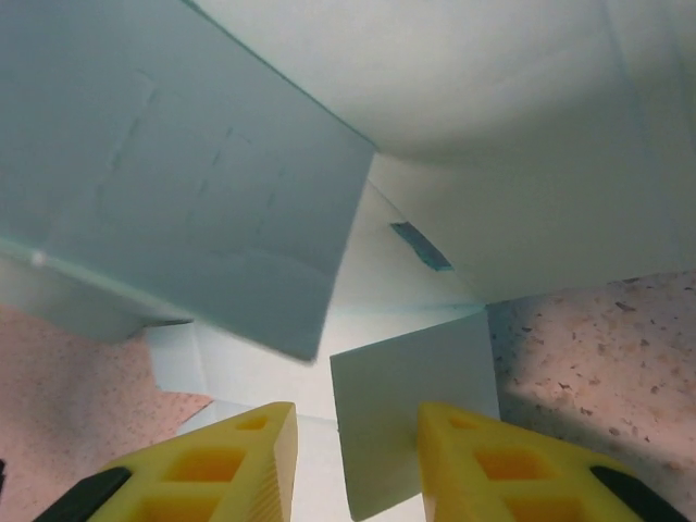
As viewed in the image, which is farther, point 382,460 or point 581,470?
point 382,460

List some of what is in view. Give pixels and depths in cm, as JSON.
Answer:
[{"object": "larger panel", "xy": [185, 186], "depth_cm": 6.0}]

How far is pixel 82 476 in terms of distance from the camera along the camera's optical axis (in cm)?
28.8

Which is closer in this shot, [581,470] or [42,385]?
[581,470]

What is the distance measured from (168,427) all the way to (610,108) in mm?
241

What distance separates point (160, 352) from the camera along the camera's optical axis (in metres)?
0.227

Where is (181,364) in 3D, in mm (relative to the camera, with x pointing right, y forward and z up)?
(-86, 217, -51)

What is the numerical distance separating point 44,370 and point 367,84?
35.6 centimetres

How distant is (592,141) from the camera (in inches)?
3.05

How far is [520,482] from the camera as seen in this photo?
0.059 m

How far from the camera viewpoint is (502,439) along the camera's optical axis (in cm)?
7.1

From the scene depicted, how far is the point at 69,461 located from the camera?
298mm

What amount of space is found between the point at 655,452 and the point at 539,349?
0.036 meters

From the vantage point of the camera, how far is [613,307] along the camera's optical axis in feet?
0.364

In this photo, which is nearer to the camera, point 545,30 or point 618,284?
point 545,30

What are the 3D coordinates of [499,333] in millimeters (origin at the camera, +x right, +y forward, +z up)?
(45, 128, -20)

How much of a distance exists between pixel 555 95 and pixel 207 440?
8.2 cm

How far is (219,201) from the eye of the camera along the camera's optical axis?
6.3 centimetres
